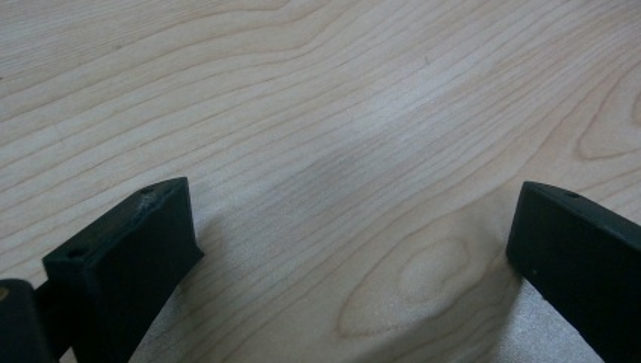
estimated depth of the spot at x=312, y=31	0.132 m
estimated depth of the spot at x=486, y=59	0.126 m
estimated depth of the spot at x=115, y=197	0.101 m
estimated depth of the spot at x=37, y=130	0.111 m
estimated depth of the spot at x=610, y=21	0.136 m
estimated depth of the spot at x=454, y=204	0.100 m
